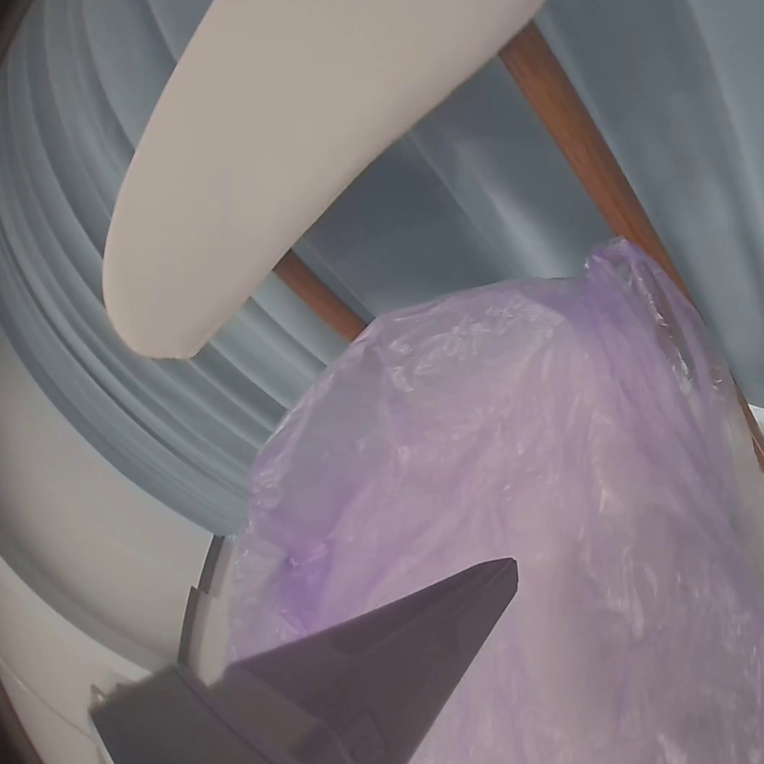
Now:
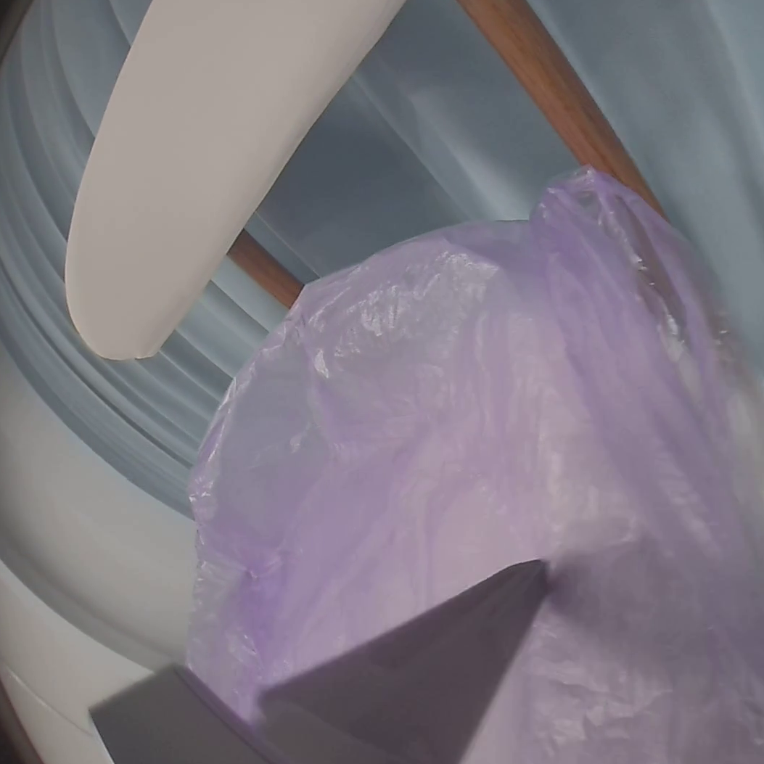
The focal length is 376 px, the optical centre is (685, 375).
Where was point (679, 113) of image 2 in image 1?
[687, 175]
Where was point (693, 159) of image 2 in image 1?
[696, 214]
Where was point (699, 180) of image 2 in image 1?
[701, 231]
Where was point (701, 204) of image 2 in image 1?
[701, 250]
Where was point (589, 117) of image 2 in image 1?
[623, 198]
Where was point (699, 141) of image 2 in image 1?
[703, 199]
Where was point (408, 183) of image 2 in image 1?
[438, 211]
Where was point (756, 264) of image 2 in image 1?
[746, 302]
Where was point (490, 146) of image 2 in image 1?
[523, 193]
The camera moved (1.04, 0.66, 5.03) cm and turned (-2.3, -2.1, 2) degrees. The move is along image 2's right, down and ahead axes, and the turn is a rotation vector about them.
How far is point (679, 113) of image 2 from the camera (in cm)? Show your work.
Same point in image 1: (687, 175)
Lens distortion: too large to triangulate
Depth: about 22.9 cm
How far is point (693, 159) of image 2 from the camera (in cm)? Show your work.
Same point in image 1: (696, 214)
Lens distortion: too large to triangulate
Depth: about 25.8 cm
